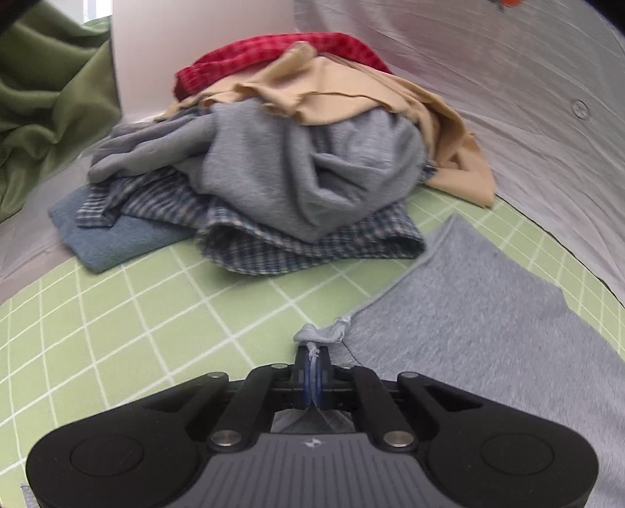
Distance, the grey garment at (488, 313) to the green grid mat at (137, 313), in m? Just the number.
0.262
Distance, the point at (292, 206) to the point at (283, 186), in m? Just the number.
0.015
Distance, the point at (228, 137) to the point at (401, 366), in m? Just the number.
0.184
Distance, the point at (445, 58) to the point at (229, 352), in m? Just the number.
0.519
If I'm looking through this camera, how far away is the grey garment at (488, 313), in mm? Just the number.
193
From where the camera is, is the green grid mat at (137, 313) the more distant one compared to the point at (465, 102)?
no
